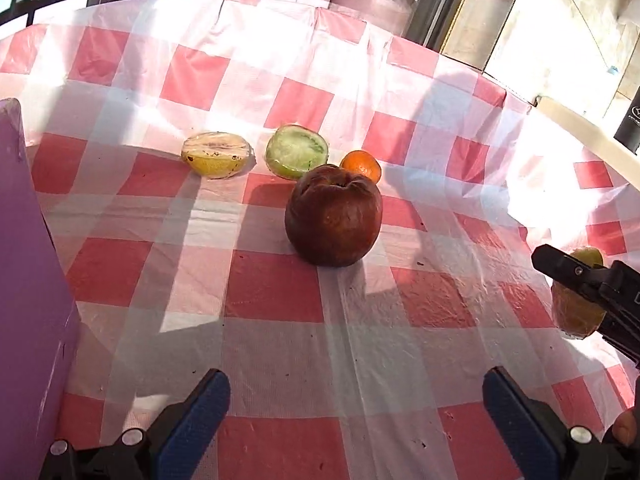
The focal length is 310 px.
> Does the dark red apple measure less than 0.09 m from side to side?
yes
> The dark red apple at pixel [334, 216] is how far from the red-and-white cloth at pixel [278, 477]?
roughly 0.139 m
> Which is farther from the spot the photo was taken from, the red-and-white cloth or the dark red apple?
the dark red apple
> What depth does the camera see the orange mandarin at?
roughly 0.282 m
